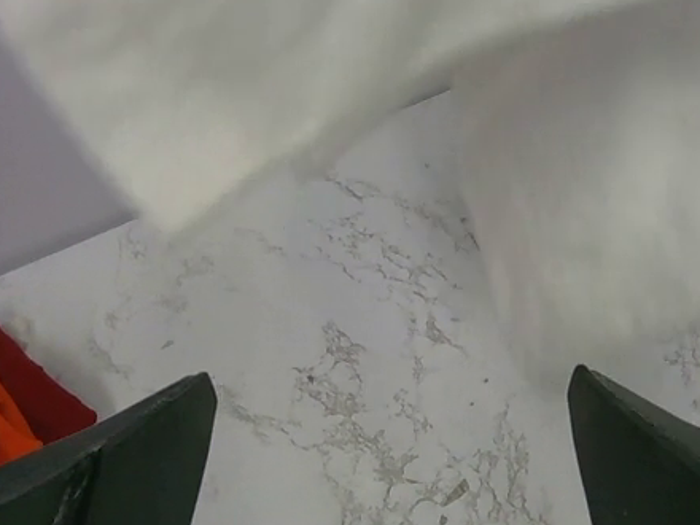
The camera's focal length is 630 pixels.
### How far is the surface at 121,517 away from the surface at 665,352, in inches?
Approximately 18.2 in

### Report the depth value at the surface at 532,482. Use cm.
Approximately 43.0 cm

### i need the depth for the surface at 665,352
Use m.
Approximately 0.464 m

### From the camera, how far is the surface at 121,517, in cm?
Approximately 10.0 cm

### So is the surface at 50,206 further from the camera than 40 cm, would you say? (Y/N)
Y

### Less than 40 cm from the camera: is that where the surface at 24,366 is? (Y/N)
N

